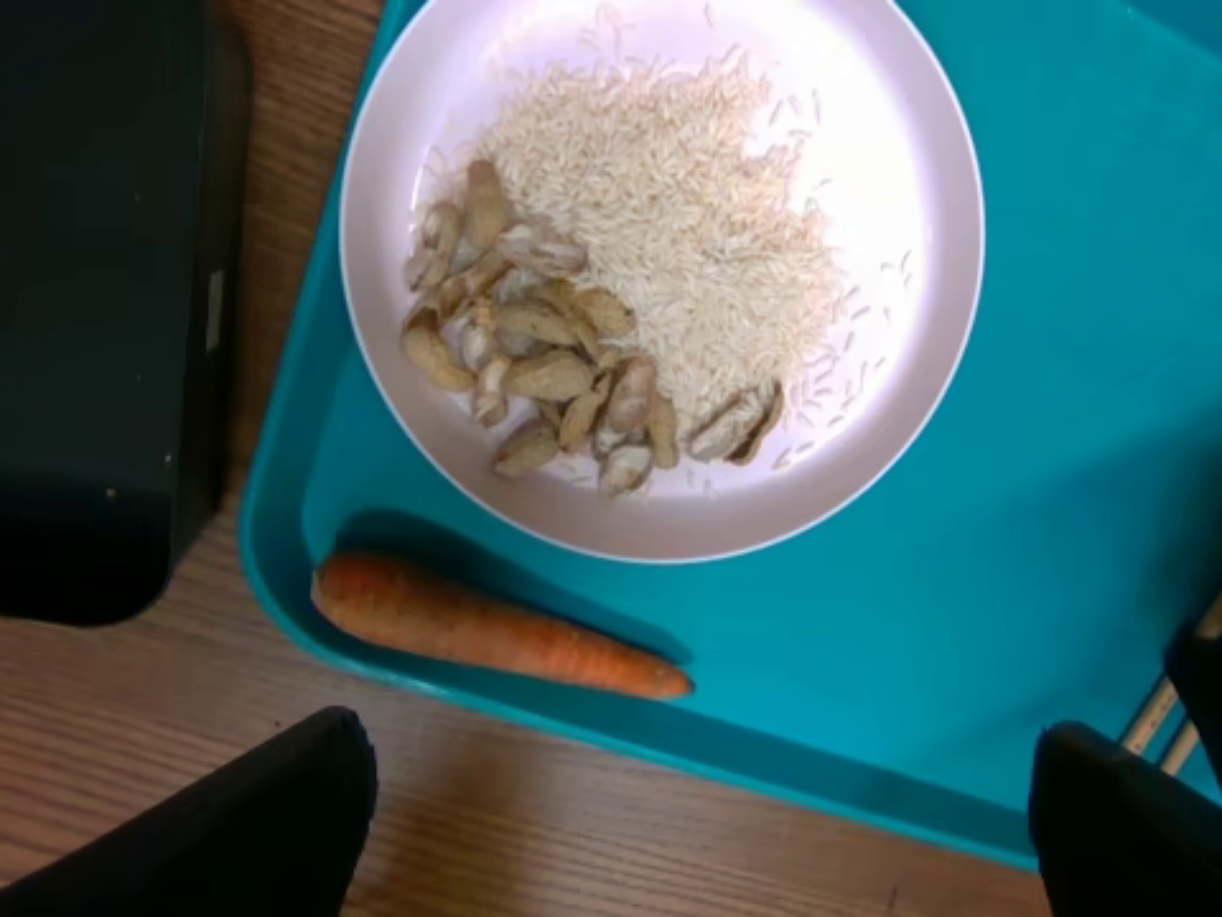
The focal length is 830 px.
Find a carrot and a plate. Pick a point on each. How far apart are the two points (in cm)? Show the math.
Carrot: pixel (406, 610), depth ~ 25.8 cm
Plate: pixel (841, 54), depth ~ 23.9 cm
Difference in the image plane ~ 21.1 cm
Depth difference = 25.8 - 23.9 = 1.9 cm
Distance = sqrt(difference in the image plane**2 + depth difference**2) = sqrt(21.1**2 + 1.9**2) = 21.2 cm
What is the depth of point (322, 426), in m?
0.262
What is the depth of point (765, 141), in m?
0.246
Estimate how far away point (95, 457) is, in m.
0.258
